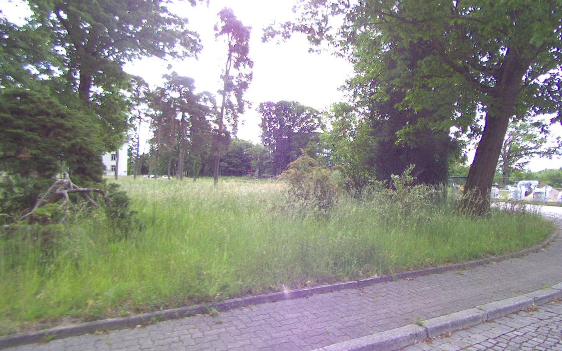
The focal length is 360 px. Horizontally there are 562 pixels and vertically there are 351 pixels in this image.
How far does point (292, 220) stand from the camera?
5833mm

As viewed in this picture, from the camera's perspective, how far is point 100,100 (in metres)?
30.5

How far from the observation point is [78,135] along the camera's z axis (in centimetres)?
943

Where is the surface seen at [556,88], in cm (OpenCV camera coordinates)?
(748, -227, 960)

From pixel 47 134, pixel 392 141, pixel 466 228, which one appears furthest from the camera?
pixel 392 141

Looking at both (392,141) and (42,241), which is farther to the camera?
(392,141)

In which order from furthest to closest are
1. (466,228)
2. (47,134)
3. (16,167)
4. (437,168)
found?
(437,168) → (16,167) → (47,134) → (466,228)

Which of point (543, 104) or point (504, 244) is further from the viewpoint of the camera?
point (543, 104)

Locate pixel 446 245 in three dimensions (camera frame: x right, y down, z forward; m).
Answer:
(3.11, 1.27, 6.61)

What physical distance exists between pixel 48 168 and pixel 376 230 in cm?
787

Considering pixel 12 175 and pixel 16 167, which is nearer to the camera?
pixel 12 175

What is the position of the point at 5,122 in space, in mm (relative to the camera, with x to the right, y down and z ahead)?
(-6743, -1244, 8820)

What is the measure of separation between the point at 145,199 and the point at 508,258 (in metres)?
8.95

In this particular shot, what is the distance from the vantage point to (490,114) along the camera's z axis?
11.3 meters

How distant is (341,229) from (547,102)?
23.7 ft

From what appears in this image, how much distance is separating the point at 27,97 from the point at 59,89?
1955 centimetres

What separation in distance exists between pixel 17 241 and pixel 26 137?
5.56 m

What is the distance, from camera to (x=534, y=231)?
9.08 m

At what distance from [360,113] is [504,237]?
2026cm

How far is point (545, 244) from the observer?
321 inches

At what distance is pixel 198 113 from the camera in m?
62.8

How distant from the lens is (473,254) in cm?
660

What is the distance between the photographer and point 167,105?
61126mm
